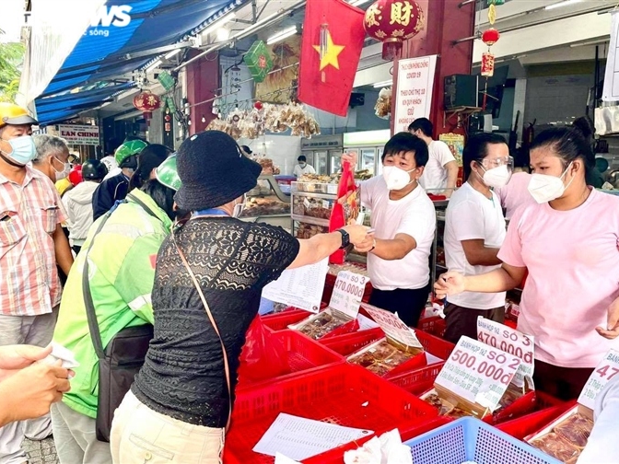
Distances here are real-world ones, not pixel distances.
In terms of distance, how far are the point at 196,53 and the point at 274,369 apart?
10.9 meters

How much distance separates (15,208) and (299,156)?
12.2m

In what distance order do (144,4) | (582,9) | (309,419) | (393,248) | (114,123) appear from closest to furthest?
1. (309,419)
2. (393,248)
3. (144,4)
4. (582,9)
5. (114,123)

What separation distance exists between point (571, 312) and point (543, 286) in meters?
0.14

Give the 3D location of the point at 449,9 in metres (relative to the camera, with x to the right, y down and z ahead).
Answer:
(1.61, -2.56, 5.54)

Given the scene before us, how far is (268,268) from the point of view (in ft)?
4.68

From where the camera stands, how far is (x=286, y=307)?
288cm

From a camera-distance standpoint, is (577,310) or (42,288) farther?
(42,288)

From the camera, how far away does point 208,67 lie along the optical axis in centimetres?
1189

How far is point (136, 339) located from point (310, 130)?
25.5 feet

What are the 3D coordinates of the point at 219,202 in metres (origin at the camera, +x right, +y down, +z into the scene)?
(-0.26, -0.09, 1.40)

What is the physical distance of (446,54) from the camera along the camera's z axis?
5619 millimetres

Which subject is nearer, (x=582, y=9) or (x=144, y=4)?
(x=144, y=4)

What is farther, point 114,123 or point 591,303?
point 114,123

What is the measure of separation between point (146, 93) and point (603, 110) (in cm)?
945

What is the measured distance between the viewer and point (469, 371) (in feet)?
5.52

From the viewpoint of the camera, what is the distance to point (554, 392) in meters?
1.94

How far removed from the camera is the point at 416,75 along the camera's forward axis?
5.31m

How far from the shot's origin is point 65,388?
117cm

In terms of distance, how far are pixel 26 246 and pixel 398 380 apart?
219 centimetres

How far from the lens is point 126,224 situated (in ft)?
5.76

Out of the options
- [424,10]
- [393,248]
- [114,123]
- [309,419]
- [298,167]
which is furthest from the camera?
[114,123]

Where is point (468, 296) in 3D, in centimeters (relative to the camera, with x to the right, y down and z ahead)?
(88, 36, 266)
